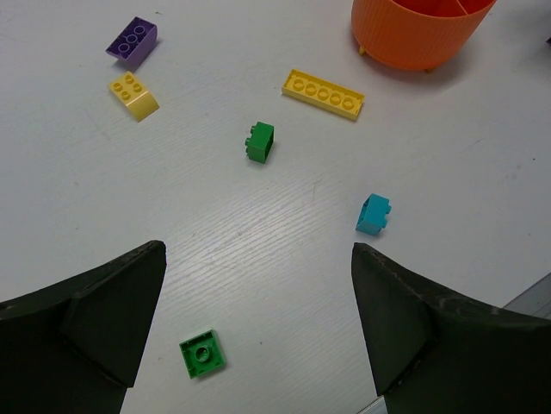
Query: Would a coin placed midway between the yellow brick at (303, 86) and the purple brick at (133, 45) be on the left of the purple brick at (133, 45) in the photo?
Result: no
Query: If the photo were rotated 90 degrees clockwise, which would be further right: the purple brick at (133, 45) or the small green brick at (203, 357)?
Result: the purple brick
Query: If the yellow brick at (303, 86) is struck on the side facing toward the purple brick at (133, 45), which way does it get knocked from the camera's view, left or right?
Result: right
